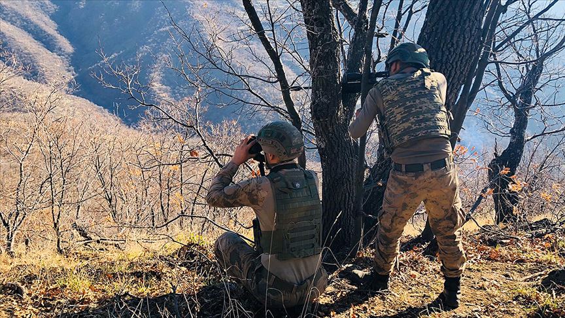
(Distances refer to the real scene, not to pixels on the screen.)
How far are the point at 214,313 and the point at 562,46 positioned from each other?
28.2ft

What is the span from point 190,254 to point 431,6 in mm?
3396

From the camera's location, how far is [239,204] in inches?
95.1

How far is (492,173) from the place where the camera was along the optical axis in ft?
25.6

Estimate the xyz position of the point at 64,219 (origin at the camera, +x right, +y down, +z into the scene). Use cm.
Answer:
(-665, 184, 1140)

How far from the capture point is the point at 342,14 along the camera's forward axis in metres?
4.34

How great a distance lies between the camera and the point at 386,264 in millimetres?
2902

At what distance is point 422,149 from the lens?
8.71 ft

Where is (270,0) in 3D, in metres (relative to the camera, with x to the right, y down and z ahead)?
(-0.13, -1.65, 3.90)

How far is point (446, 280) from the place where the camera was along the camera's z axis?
112 inches

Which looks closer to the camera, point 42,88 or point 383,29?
point 383,29

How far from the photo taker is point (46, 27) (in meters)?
72.9

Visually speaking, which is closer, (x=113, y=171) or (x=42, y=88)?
(x=42, y=88)

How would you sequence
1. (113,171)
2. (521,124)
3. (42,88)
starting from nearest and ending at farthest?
(521,124), (42,88), (113,171)

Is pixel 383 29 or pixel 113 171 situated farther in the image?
pixel 113 171

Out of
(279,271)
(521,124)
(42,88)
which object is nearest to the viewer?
(279,271)

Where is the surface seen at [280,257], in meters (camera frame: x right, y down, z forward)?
(-0.01, 0.63, 2.41)

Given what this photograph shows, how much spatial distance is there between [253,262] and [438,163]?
1.46 m

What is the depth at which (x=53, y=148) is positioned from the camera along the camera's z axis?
1083 centimetres

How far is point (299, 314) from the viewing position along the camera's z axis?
2467 millimetres

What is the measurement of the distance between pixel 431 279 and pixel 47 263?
359 centimetres

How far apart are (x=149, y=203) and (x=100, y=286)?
519 inches

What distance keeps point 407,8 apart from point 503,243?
3476mm
